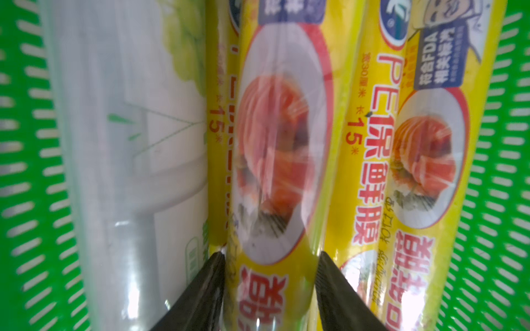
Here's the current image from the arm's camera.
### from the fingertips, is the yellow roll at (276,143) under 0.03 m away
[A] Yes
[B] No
B

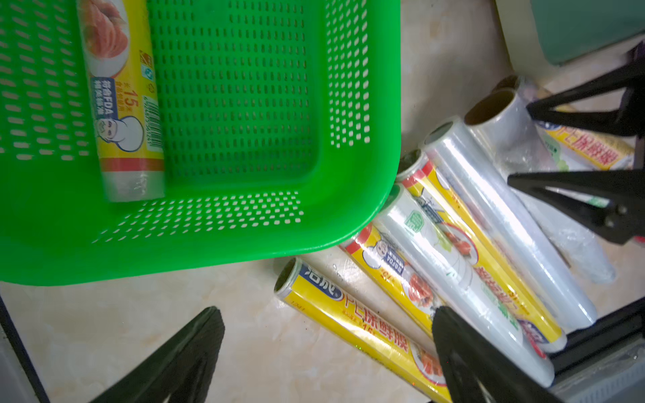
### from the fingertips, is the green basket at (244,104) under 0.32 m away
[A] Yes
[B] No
A

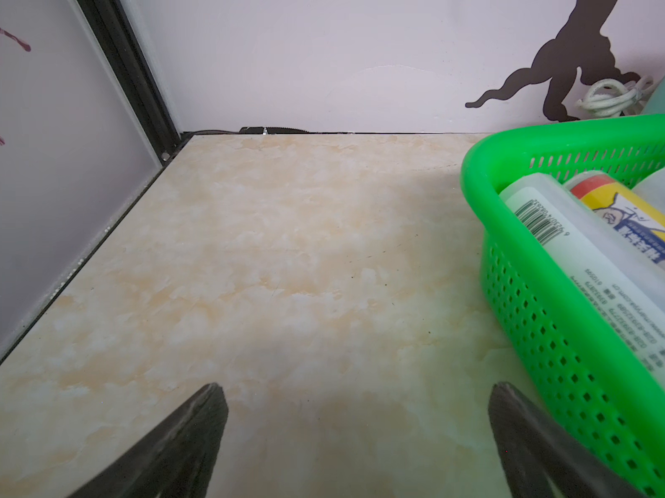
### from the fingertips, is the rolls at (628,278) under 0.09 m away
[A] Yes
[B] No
B

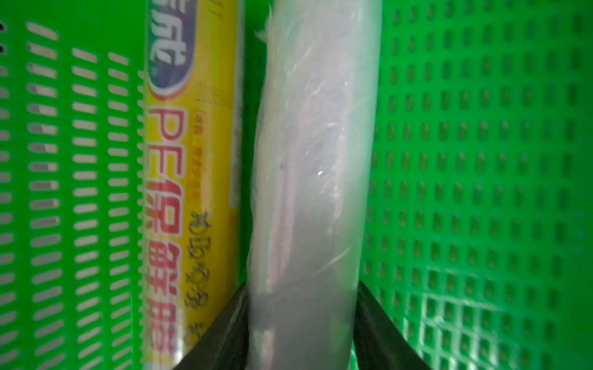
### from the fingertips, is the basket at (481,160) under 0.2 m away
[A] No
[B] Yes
B

